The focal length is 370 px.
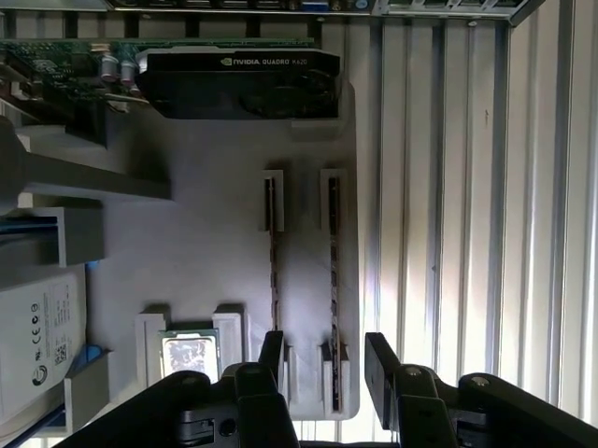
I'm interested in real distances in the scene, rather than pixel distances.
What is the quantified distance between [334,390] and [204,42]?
0.630 feet

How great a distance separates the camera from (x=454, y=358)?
0.789 ft

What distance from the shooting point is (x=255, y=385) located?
100 mm

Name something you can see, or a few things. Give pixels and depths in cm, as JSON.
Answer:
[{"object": "processor chip", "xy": [190, 355], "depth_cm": 22.3}, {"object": "ram", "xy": [334, 279], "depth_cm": 22.7}]

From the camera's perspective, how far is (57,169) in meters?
0.12

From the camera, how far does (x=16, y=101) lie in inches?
6.98

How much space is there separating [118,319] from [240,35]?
196 millimetres

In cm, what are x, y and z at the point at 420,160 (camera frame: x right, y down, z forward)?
(7.7, -4.3, 23.4)

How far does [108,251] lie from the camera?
0.23 metres

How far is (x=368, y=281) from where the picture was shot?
0.24 m

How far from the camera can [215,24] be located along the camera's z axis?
0.757 feet

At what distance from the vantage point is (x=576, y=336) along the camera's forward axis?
0.786ft

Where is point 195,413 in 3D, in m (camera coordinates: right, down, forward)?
(-0.027, 0.049, 0.097)

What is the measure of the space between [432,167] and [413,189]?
18 mm

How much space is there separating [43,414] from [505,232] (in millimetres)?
288

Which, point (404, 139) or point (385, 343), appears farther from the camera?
point (404, 139)

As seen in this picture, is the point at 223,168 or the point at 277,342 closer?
the point at 277,342

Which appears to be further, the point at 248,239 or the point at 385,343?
the point at 248,239
